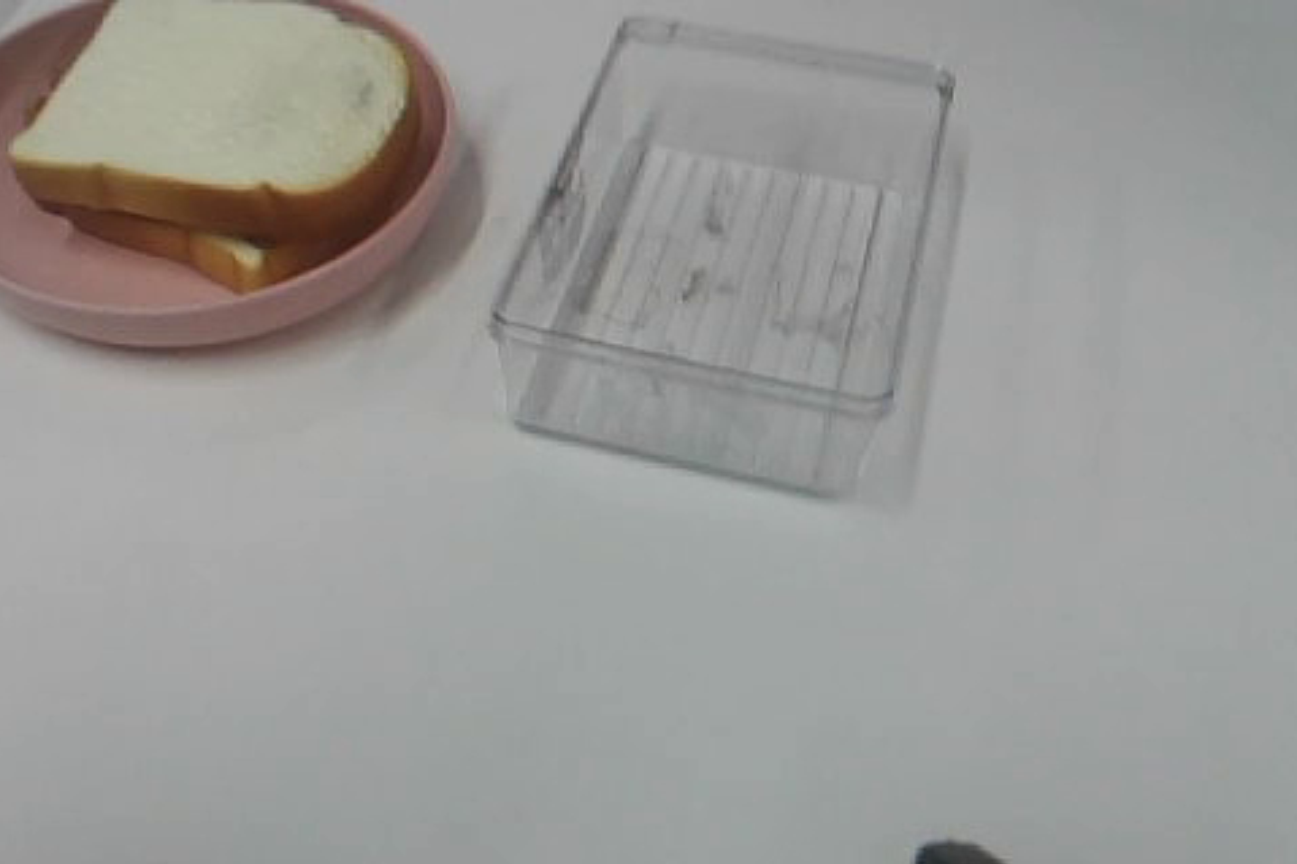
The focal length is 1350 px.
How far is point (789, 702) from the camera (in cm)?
40.8
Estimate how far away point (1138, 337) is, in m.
0.51
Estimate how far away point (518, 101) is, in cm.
58.5
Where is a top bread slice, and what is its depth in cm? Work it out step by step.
Pixel: (255, 120)
Edge pixels: (57, 84), (413, 143)
Apparent size = sqrt((413 - 57)^2 + (143 - 84)^2) = 361 px
Physical size ≈ 13.3 cm
Distance from the camera = focal length * physical size / apparent size = 1350 * 13.3 / 361 = 49.7 cm
